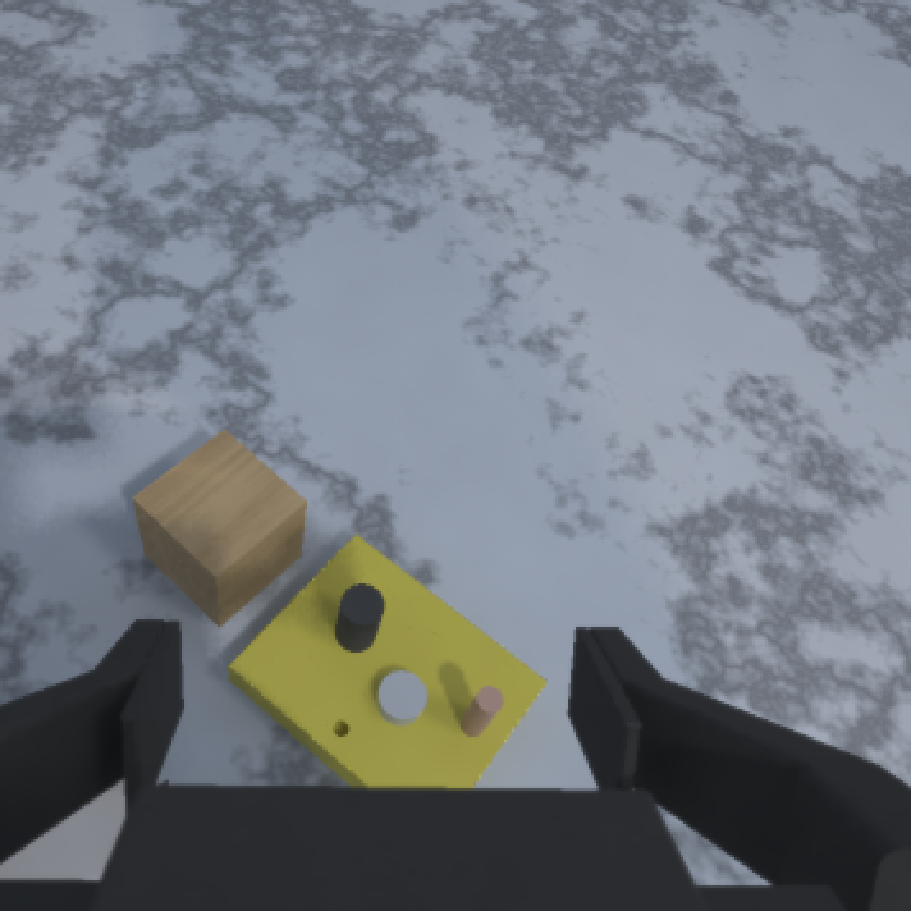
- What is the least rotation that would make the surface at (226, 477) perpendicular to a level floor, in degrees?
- Approximately 90 deg.
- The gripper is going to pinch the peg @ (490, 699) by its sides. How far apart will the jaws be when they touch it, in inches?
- Approximately 0.3 in.
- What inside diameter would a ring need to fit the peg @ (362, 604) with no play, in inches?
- Approximately 0.5 in.
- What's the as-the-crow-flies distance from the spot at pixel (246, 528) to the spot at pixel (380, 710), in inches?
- Approximately 2.8 in.
